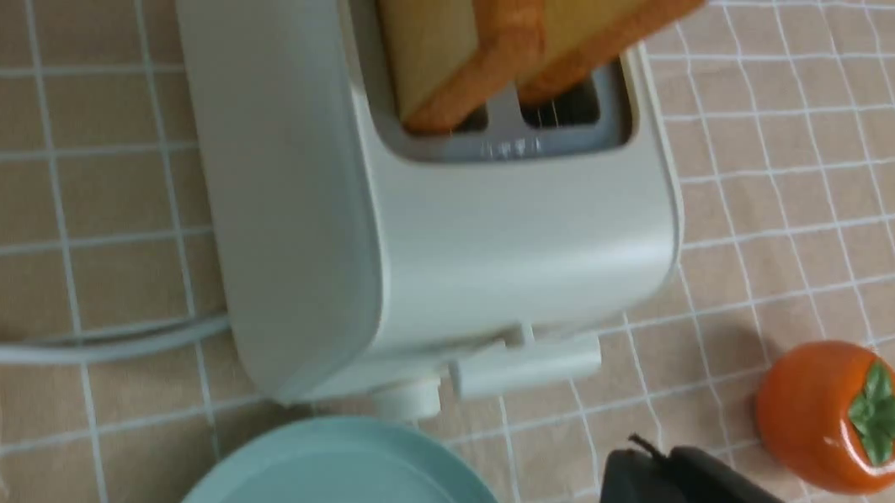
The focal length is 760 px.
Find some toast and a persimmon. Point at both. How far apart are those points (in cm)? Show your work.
Toast: at (604, 26), depth ≈ 19.1 cm
Persimmon: at (824, 398), depth ≈ 39.3 cm
Gap in the image plane ≈ 21.1 cm
Depth gap = 39.3 − 19.1 = 20.2 cm
Total distance = √(gap in the image plane² + depth gap²) = √(21.1² + 20.2²) = 29.2 cm
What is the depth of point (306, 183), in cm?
23.8
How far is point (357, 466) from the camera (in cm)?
34.8
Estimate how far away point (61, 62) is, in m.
0.342
